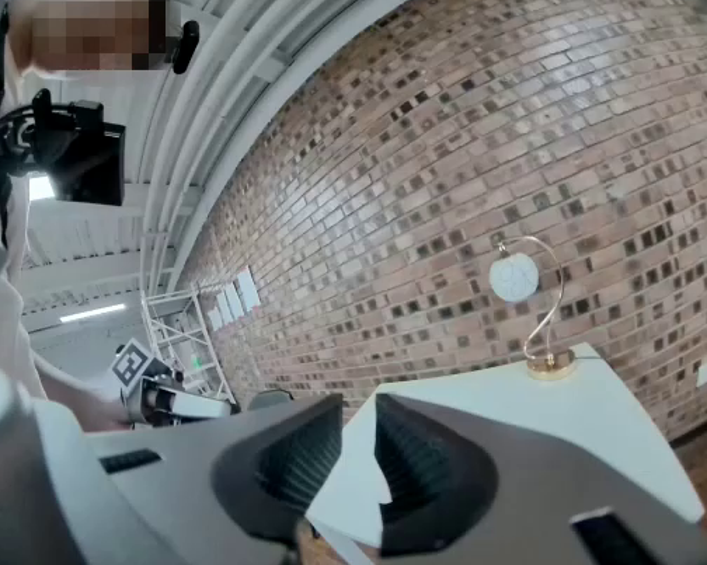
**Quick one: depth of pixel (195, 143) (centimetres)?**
Its depth is about 115 cm.

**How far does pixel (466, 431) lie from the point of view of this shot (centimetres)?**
Depth: 6 cm.

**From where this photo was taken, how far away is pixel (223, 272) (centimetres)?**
Roughly 167 cm.

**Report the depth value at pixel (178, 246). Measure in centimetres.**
256 cm, roughly.

